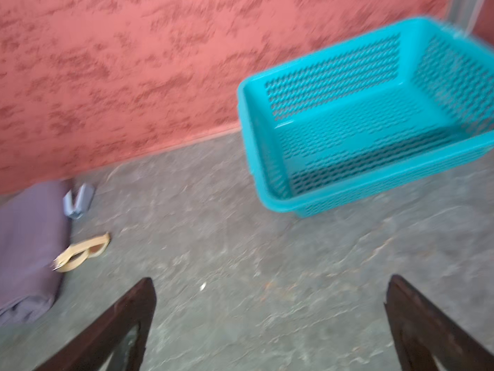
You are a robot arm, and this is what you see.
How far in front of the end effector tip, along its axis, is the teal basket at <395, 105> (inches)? 14.5 inches
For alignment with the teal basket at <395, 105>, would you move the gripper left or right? right
